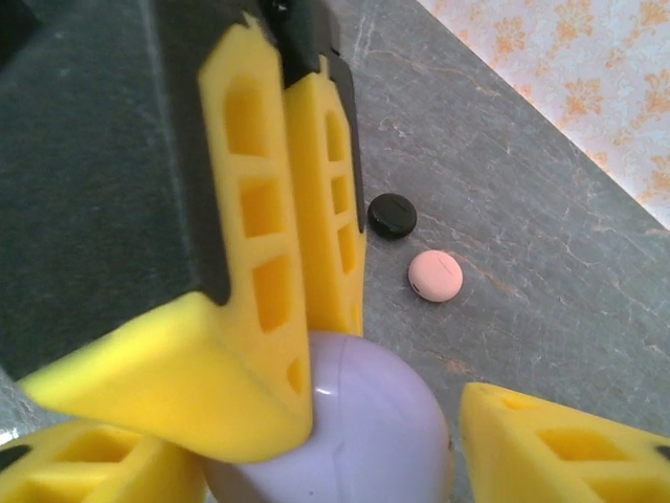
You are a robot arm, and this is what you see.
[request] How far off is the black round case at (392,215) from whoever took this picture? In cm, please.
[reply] 39.4
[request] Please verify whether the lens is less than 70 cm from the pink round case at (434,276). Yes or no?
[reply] yes
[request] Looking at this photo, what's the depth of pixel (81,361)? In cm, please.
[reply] 4.6
